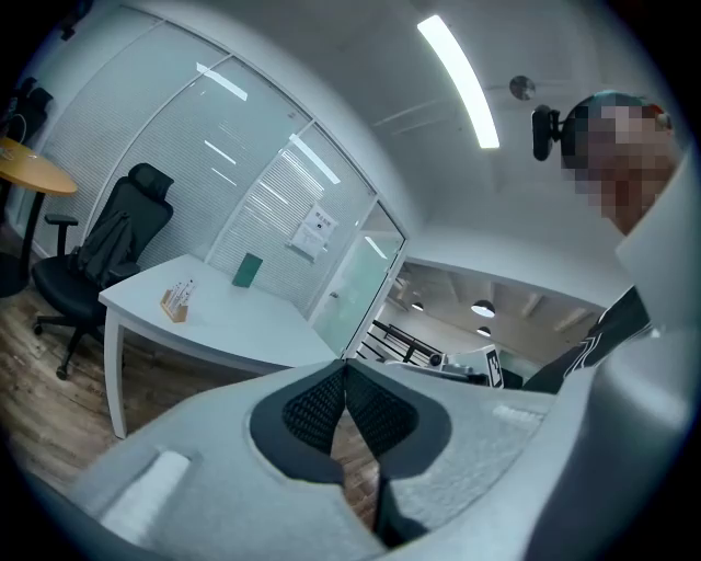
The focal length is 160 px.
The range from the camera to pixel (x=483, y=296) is 4.33 m.
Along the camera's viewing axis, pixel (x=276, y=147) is 1.17 m out.
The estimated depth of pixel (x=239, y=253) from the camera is 1.22 m.
